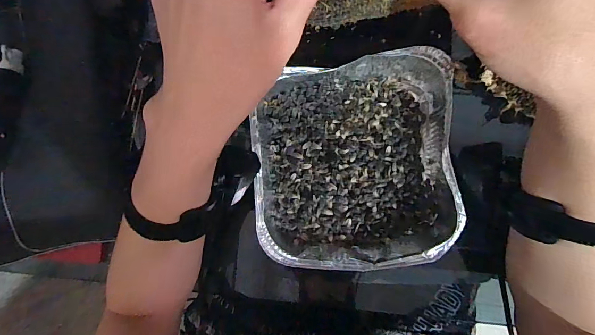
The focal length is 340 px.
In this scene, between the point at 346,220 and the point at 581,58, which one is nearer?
the point at 581,58

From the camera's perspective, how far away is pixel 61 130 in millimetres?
387

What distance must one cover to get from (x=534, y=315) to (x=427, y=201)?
12.7 centimetres

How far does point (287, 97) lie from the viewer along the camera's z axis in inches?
14.47

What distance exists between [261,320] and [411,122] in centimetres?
37.2

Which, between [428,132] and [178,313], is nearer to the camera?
[178,313]

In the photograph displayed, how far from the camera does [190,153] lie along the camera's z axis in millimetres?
202

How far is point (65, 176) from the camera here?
1.316ft

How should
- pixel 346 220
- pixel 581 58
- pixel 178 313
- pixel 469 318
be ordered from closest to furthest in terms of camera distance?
1. pixel 581 58
2. pixel 178 313
3. pixel 346 220
4. pixel 469 318

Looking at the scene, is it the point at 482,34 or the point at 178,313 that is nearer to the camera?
the point at 482,34

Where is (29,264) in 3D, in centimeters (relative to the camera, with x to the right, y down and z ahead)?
(-43.9, 15.8, 53.5)

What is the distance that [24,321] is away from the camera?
54.1 centimetres

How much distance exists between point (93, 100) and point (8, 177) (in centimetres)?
13.1

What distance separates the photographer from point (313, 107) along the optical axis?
14.42 inches

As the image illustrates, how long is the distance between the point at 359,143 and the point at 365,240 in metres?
0.102

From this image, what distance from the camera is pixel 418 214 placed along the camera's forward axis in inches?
13.91

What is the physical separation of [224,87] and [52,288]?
2.065ft

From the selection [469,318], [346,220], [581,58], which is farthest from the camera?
[469,318]

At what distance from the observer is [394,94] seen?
36.7cm

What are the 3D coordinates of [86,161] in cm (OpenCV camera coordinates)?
(-27.3, -0.8, 42.5)

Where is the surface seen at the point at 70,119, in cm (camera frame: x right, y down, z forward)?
(-27.4, -5.8, 39.6)

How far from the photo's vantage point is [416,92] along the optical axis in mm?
365

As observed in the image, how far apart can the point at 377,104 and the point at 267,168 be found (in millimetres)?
136
